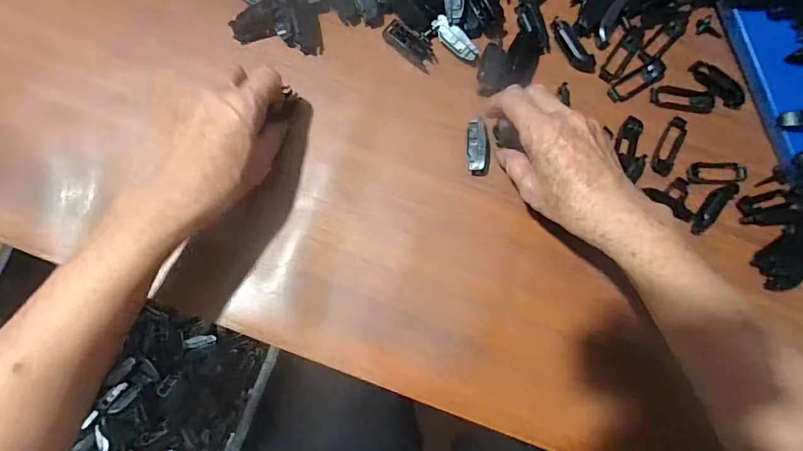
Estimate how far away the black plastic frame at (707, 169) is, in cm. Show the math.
Edges: (686, 173), (747, 173)
Physical size ≈ 5.5 cm
Size in pixels = 747 - 686 = 61 px
Focal length ≈ 440 px
Distance = focal length · physical size / size in pixels = 440 · 5.5 / 61 = 39.7 cm
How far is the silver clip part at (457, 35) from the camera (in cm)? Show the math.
Edges: (434, 19), (475, 61)
Physical size ≈ 5.2 cm
Size in pixels = √((475 - 434)² + (61 - 19)²) = 59 px
Distance = focal length · physical size / size in pixels = 440 · 5.2 / 59 = 38.8 cm
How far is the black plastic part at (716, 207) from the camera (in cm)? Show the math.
Edges: (735, 182), (693, 234)
Physical size ≈ 5.9 cm
Size in pixels = √((735 - 693)² + (234 - 182)²) = 67 px
Distance = focal length · physical size / size in pixels = 440 · 5.9 / 67 = 38.7 cm
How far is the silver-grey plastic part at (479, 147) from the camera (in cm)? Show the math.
Edges: (476, 118), (478, 176)
Physical size ≈ 5.0 cm
Size in pixels = √((478 - 476)² + (176 - 118)²) = 58 px
Distance = focal length · physical size / size in pixels = 440 · 5.0 / 58 = 37.9 cm
